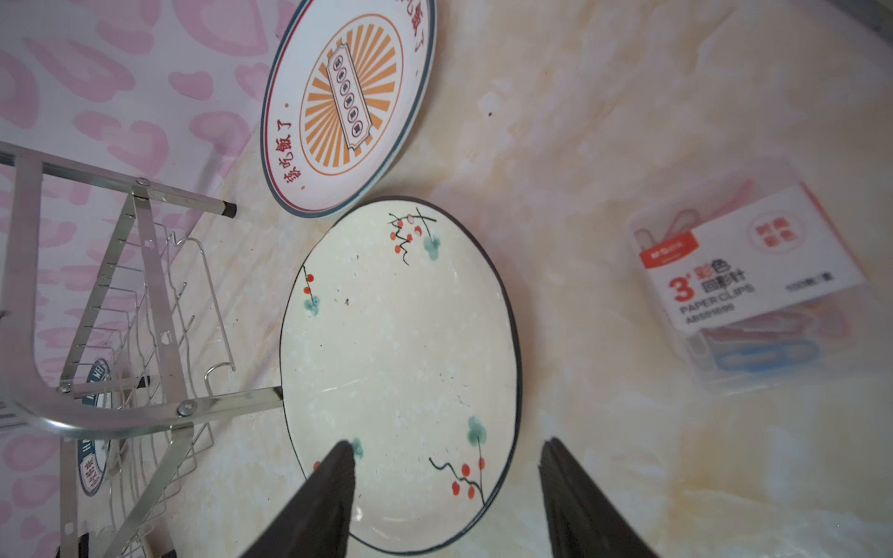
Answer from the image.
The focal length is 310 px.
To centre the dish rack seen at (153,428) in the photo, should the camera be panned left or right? Left.
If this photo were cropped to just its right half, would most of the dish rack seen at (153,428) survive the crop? No.
